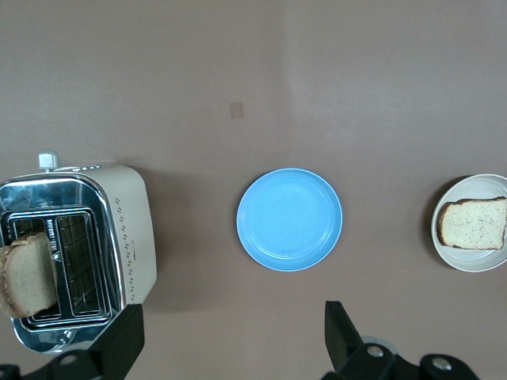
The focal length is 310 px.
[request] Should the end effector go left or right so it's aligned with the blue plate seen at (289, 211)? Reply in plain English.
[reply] The lateral correction needed for the blue plate is to the right.
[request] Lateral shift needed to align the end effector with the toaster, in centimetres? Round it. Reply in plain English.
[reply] In the left-right direction, the toaster is displaced from the claw by 20 cm left.
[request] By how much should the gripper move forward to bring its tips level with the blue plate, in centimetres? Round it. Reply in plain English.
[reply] Moving straight along its axis, the tool tip reaches the level of the blue plate after 42 cm.
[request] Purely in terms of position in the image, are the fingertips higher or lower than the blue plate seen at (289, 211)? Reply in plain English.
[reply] In the image, the fingertips appear lower than the blue plate seen at (289, 211).
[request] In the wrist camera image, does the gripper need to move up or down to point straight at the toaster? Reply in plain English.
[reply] To point straight at the toaster, the robot's hand shifts in its camera picture up.
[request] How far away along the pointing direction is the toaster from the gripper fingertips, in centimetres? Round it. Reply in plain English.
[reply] Along where the gripper points, the separation between its tips and the toaster is 23 cm.
